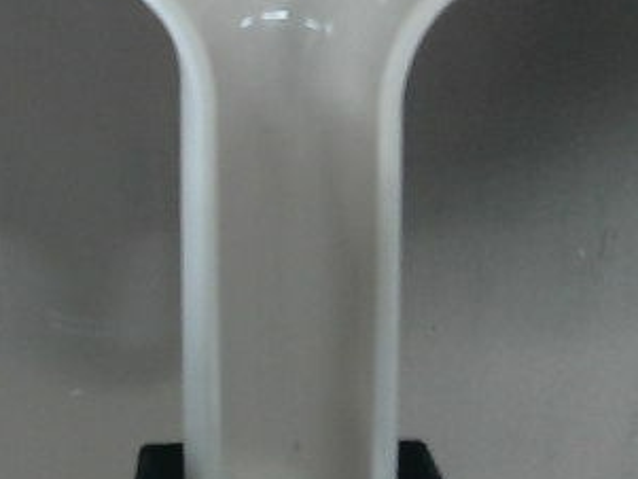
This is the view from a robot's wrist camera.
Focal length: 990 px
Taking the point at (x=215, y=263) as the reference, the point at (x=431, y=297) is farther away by 0.090 m.
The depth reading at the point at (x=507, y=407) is 0.249 m.
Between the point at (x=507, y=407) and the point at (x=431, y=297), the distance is 0.037 m.
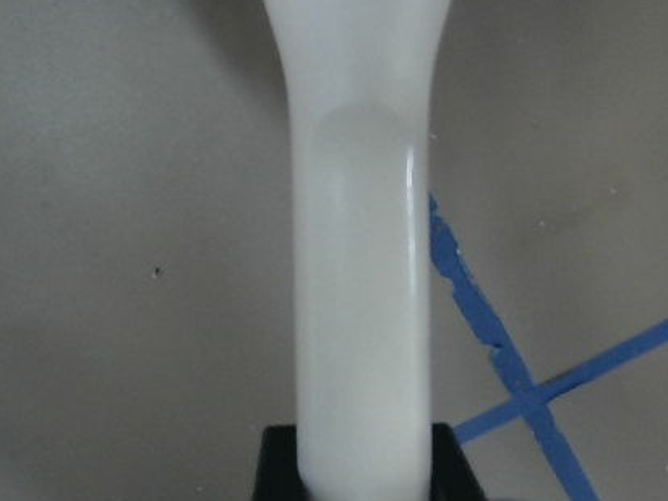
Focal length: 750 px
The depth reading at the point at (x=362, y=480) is 0.124 m.
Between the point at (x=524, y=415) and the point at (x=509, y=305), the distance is 0.051 m.
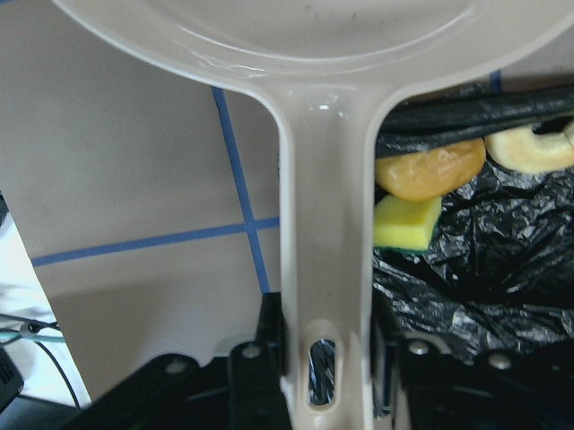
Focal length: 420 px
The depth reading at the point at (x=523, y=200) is 0.373 m.
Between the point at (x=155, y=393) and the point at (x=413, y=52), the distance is 0.169 m.
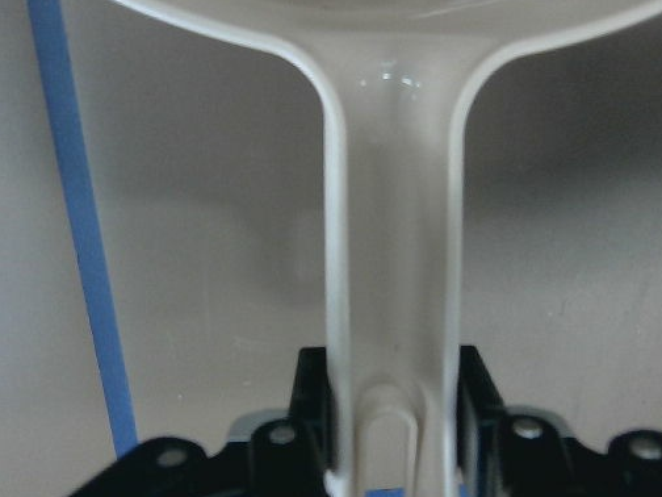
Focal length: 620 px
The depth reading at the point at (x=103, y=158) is 0.206 m.
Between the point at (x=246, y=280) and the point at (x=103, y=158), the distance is 0.065 m.
